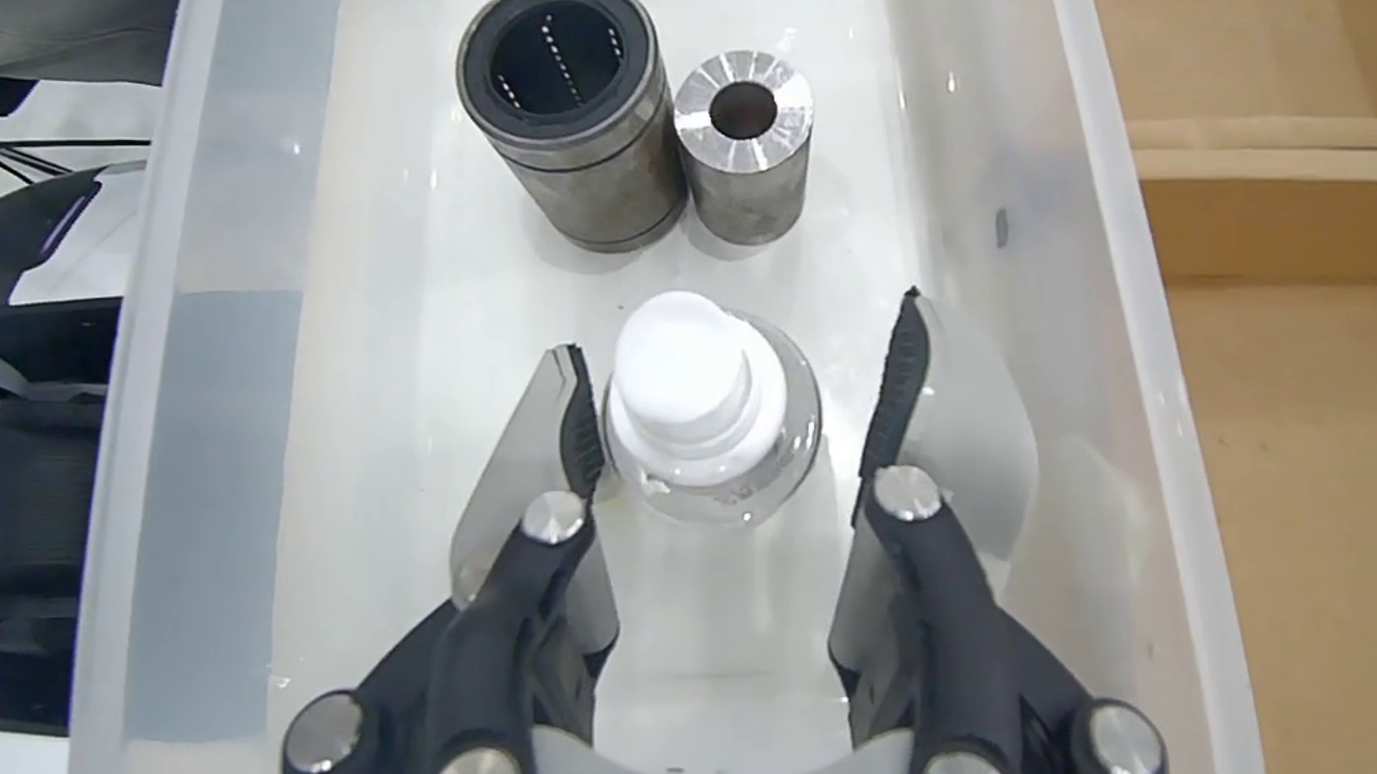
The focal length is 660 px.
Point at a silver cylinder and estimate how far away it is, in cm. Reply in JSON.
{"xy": [563, 87], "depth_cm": 19.1}
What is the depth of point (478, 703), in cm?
6.5
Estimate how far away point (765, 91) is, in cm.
17.9
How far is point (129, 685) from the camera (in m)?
0.107
